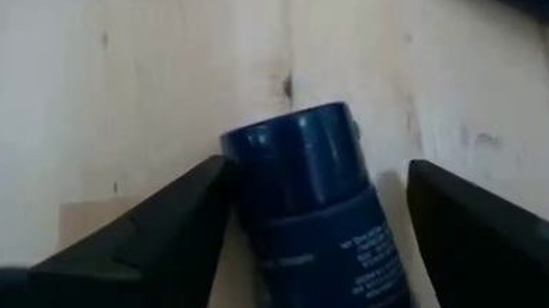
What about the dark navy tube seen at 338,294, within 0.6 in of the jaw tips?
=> no
